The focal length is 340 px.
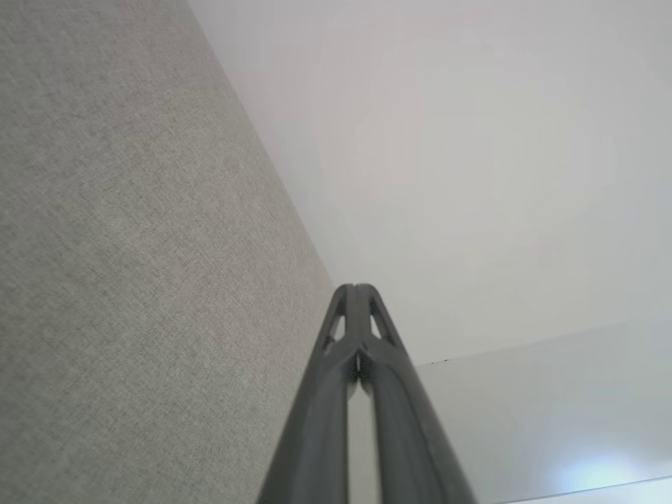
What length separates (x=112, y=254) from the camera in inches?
7.27

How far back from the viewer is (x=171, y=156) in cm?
24.7

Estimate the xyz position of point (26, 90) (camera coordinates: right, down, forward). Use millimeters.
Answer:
(-148, -77, 165)

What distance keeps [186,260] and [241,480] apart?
14.7 cm

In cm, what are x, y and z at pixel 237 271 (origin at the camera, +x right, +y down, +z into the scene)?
(-7.7, 1.5, 27.8)

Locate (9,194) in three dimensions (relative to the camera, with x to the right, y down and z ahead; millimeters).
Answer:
(-138, -24, 148)

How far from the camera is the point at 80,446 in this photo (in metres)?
0.152

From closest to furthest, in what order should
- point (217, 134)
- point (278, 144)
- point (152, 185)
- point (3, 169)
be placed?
point (3, 169), point (152, 185), point (217, 134), point (278, 144)

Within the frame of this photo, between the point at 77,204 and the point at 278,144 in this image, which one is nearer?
the point at 77,204

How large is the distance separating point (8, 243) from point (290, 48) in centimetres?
48.4

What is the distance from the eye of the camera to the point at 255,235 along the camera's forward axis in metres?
0.321

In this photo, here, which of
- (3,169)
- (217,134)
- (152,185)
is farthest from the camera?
(217,134)

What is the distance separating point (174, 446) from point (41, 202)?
0.454 ft

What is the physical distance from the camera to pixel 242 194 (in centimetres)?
32.4

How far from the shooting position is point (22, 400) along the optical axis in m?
0.137

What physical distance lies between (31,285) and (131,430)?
0.081 metres

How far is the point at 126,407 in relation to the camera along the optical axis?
172mm

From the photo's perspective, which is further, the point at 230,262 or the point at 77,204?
the point at 230,262

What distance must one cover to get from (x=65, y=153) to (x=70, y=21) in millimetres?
93

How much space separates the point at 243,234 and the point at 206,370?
12.2 centimetres

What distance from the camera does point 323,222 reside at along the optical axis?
675 mm

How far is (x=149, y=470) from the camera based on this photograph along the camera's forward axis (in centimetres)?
17.6

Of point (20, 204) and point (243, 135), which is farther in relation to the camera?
point (243, 135)
